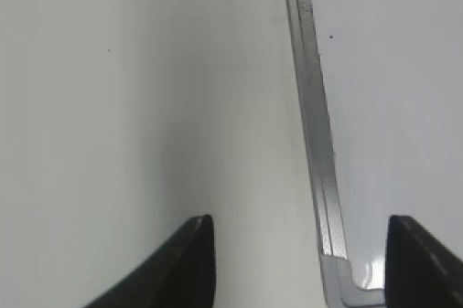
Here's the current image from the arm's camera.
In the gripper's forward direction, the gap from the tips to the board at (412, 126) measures 210 mm.
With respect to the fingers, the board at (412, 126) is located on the right.
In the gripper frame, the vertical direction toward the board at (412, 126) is down.
